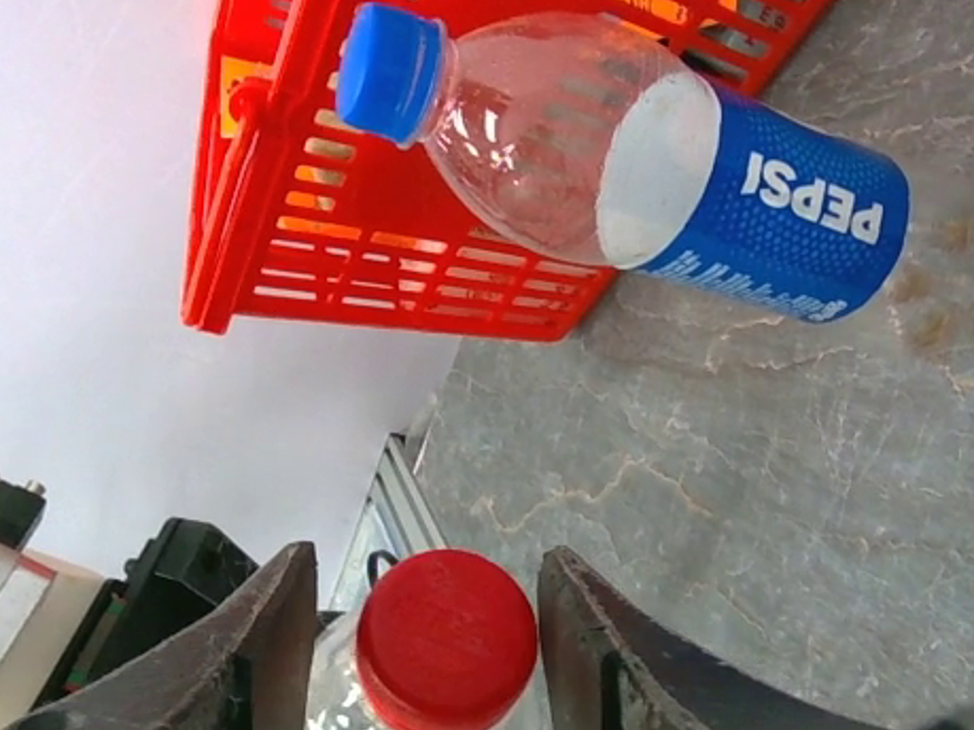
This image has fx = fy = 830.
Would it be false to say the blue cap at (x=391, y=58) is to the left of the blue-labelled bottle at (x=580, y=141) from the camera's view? no
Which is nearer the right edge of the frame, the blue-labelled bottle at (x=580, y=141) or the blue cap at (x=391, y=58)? the blue-labelled bottle
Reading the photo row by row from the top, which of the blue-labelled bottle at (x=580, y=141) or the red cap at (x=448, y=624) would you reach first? the blue-labelled bottle
